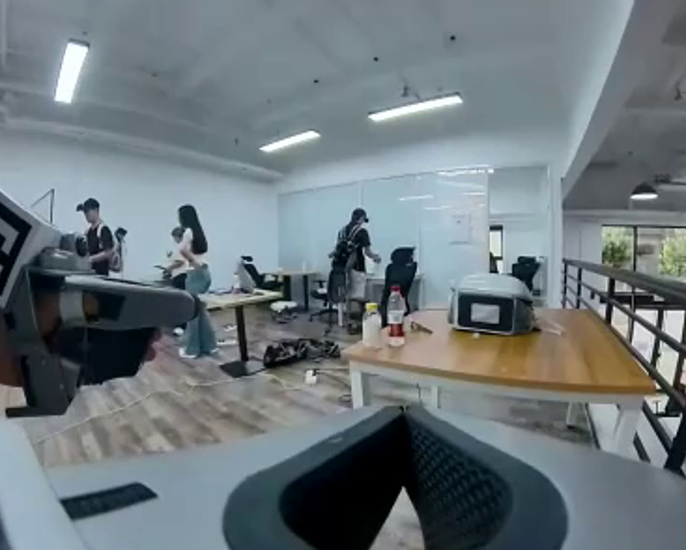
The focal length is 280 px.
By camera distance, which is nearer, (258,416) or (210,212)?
(258,416)

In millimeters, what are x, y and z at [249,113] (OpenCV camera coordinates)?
(-1820, -2923, 4834)

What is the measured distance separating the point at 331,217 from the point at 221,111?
2847mm

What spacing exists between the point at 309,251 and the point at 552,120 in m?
4.789

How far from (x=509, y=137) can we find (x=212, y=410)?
4692mm

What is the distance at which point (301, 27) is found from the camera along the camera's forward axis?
271.4 cm

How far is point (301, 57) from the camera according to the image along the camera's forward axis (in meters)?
3.282

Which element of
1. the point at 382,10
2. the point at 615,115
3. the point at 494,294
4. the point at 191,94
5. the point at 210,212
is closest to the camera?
the point at 494,294

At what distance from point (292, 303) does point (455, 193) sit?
3197 mm

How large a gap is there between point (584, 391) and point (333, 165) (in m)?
5.358

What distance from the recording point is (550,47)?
2227 mm

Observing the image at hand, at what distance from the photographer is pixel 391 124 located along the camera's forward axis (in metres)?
4.396

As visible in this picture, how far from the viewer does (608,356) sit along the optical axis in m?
0.654

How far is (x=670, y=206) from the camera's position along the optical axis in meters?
3.338

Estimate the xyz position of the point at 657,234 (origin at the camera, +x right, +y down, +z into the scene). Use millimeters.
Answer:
(6786, -884, 3786)

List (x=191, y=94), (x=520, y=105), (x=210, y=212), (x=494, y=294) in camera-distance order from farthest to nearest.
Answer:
1. (x=210, y=212)
2. (x=191, y=94)
3. (x=520, y=105)
4. (x=494, y=294)

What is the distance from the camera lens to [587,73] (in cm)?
132.4

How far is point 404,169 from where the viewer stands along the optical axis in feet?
14.493

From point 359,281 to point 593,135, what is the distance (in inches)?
118.55

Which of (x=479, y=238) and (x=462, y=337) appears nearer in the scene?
(x=462, y=337)

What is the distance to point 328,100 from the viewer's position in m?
4.346

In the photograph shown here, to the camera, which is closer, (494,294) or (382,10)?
(494,294)

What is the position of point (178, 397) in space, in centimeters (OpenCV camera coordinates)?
(-139.5, 99.5, 219.2)
